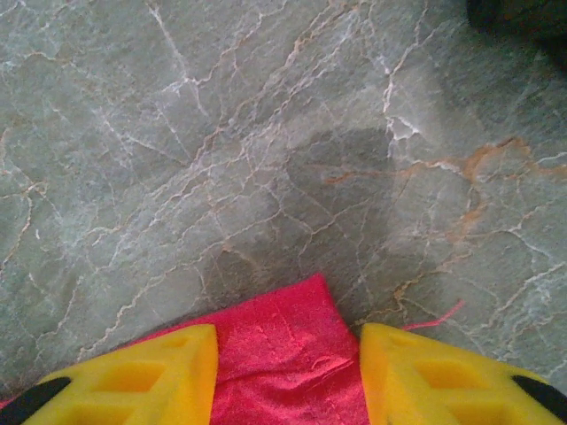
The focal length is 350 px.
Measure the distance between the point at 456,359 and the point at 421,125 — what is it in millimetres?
55

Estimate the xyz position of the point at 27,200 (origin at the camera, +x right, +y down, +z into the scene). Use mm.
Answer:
(-80, -3, 106)

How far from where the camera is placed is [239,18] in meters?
0.091

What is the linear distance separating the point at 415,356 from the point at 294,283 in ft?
0.120

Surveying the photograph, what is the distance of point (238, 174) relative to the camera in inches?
3.77

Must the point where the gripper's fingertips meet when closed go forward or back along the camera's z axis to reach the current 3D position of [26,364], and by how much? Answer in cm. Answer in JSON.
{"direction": "forward", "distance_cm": 1.8}

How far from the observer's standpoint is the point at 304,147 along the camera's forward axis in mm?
92

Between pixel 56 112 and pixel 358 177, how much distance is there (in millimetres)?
90

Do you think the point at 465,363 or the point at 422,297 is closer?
the point at 465,363

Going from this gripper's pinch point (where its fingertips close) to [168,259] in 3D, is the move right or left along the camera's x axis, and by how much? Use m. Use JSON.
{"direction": "left", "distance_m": 0.035}

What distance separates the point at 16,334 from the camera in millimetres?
111

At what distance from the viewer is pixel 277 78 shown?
3.61 inches

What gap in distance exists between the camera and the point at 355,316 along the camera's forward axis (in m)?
0.095

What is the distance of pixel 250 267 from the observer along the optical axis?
0.098 metres

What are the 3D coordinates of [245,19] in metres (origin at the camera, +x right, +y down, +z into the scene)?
(-0.011, -0.051, 0.091)

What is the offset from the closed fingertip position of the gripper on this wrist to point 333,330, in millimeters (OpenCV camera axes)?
(12, -2, 1)

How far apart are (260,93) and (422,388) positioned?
0.077 metres

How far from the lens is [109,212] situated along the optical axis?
0.335 ft

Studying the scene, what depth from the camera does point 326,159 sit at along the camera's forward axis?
92 mm

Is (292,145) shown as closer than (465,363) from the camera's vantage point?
No

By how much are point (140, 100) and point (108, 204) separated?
3.2 centimetres

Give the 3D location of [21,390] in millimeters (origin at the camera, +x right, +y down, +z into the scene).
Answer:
(-87, 59, 113)

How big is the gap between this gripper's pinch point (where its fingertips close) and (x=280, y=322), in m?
0.005

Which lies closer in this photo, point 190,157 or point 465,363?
point 465,363
